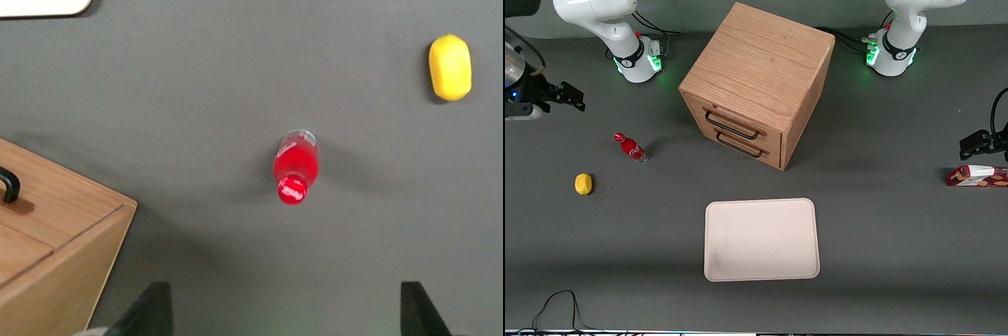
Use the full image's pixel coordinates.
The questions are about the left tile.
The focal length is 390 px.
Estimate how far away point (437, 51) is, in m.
0.481
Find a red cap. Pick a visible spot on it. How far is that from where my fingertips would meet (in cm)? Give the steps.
Where the fingertips would meet: at (281, 289), depth ≈ 15.5 cm
Red cap: at (291, 187), depth ≈ 36.9 cm
Ahead = object depth − fingertip depth = 36.9 − 15.5 = 21.4 cm
Right of the fingertips ≈ -0.4 cm
Down from the fingertips ≈ -2.4 cm
Total distance = √(ahead² + right² + down²) = √(21.4² + (-0.4)² + (-2.4)²) = 21.5 cm
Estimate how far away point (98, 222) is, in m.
0.481
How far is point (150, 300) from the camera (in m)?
0.126
